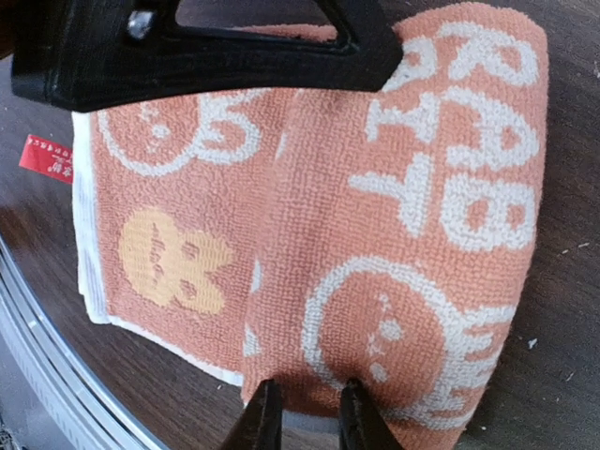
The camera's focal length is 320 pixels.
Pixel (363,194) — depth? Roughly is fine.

8 centimeters.

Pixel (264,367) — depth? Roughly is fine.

9 centimeters.

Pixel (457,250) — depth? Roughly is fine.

6 centimeters.

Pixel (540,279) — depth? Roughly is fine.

8 centimeters.

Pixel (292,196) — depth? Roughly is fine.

8 centimeters.

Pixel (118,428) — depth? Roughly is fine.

16 centimeters.

